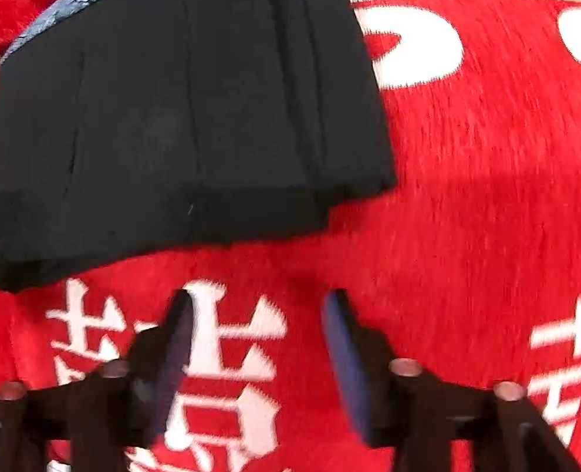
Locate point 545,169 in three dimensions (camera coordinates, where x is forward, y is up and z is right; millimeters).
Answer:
(158, 32, 140)

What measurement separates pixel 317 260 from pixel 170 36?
0.14 m

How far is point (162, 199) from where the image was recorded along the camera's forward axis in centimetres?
14.7

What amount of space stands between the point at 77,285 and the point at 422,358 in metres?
0.23

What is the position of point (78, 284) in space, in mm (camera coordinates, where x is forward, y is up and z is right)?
(228, -38, -152)

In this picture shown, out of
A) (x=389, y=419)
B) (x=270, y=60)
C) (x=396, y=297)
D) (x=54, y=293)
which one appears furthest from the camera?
(x=54, y=293)

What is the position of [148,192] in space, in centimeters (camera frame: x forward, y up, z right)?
(14.9, 1.8, -6.2)

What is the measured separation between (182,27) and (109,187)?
0.09 meters

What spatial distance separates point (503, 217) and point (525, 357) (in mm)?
77

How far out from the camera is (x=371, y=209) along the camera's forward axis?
18.2 centimetres

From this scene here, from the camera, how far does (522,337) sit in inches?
6.22

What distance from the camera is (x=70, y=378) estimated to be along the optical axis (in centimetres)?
23.4

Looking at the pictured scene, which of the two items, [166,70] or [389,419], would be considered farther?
[166,70]

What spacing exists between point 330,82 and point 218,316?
13.8 cm

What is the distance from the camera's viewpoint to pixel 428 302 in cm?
17.3

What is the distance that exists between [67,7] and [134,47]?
85mm

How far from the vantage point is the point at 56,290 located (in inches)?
9.27

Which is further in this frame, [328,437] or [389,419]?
[328,437]

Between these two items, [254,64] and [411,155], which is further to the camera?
[411,155]

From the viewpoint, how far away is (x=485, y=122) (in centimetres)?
16.8

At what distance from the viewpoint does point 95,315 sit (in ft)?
0.73

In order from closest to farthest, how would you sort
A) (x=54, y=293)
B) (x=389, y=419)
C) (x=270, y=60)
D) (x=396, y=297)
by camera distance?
(x=389, y=419)
(x=270, y=60)
(x=396, y=297)
(x=54, y=293)

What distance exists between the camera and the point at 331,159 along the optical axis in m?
0.15
